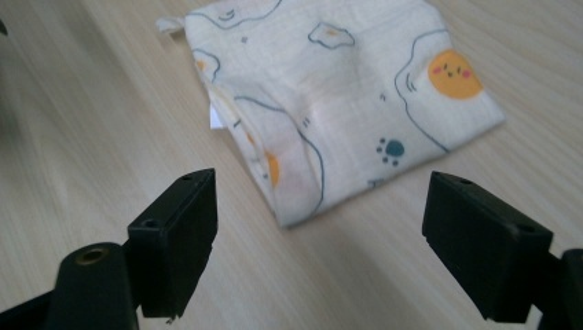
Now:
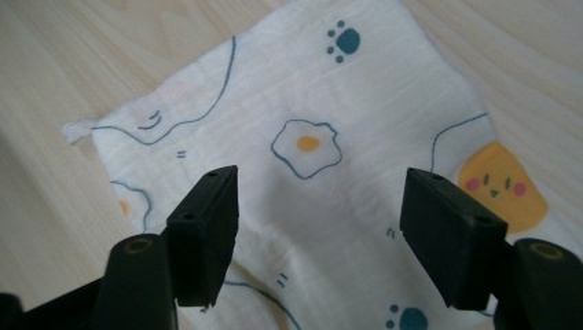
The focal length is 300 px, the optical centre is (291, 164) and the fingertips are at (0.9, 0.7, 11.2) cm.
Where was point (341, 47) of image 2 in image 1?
out of view
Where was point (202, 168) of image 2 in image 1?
[258, 50]
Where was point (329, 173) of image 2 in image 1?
[346, 50]
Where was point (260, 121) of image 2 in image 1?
[301, 24]
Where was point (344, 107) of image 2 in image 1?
[357, 23]
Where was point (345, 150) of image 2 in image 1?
[357, 41]
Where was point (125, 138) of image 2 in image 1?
[208, 22]
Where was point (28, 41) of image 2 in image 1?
out of view
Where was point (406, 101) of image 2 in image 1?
[397, 19]
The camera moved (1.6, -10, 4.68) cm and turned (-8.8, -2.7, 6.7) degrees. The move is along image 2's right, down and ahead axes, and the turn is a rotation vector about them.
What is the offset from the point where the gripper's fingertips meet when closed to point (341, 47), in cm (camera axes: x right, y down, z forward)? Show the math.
In image 1: out of view, so can't triangulate
Estimated depth ≈ 12.7 cm
Right of the camera = (x - centre x) · depth / focal length = (341 - 291) · 12.7 / 300 = 2.1 cm
Down from the camera = (y - centre y) · depth / focal length = (47 - 164) · 12.7 / 300 = -5.0 cm
Offset = (right, down, depth) - fingertips = (2.1, -5.0, 12.7) - (0.9, 0.7, 11.2) = (1.2, -5.7, 1.5) cm
Between the fingers? no
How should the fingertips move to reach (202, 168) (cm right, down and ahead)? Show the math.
In image 1: (258, 50)
Lens distortion: small
With the camera's turn undone = (258, 50) rotated by (8.8, 2.7, -6.7) degrees = (254, -1)
Parallax in y = -1 - 168 = -169 px
Pixels from centre = -1 - 164 = -165 px
Depth = (focal length · move down - pixels from centre · move ahead) / parallax = (300 · (-10) - (-165) · 4.68) / (-169) = (-3000 - (-772.2)) / (-169) = -2227.8 / (-169) = 13.2 cm
Right of the camera = (x - centre x) · depth / focal length = (202 - 291) · 13.2 / 300 = -3.9 cm
Down from the camera = (y - centre y) · depth / focal length = (168 - 164) · 13.2 / 300 = 0.2 cm
Offset = (right, down, depth) - fingertips = (-3.9, 0.2, 13.2) - (0.9, 0.7, 11.2) = (-4.8, -0.5, 2.0) cm
Between the fingers? no
